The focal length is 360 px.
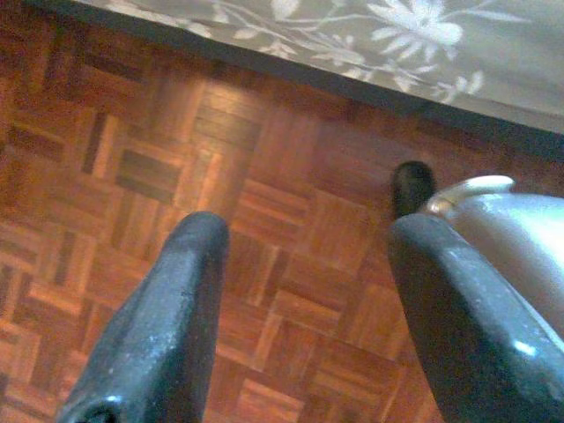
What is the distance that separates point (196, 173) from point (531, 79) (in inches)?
20.52

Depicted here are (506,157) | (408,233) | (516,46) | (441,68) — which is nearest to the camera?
(408,233)

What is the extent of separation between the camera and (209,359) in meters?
0.074

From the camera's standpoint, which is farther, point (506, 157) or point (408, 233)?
point (506, 157)

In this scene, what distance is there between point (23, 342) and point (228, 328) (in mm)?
455

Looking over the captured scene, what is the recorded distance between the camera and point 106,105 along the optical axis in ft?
2.200

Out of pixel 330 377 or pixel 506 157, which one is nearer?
pixel 506 157

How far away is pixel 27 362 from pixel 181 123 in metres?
0.619

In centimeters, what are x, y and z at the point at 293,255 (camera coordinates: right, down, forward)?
(2.4, 8.1, 66.0)

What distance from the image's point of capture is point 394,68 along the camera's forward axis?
36.9 centimetres

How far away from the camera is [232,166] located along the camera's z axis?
2.138ft

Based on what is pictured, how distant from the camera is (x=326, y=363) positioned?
683mm

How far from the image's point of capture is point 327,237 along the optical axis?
652 mm

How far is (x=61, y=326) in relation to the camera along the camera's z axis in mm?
743

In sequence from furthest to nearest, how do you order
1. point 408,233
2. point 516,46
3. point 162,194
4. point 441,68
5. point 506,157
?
point 162,194
point 506,157
point 441,68
point 516,46
point 408,233

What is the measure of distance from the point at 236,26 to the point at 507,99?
0.978 feet

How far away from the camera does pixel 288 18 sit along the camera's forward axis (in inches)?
13.57

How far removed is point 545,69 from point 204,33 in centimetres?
35.4

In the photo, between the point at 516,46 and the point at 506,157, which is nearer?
the point at 516,46

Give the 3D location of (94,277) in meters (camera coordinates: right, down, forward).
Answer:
(-0.378, 0.133, 0.717)

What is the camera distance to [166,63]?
25.41 inches

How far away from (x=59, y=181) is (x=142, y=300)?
767 mm

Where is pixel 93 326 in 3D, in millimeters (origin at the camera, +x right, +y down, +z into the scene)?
(-387, 238, 731)
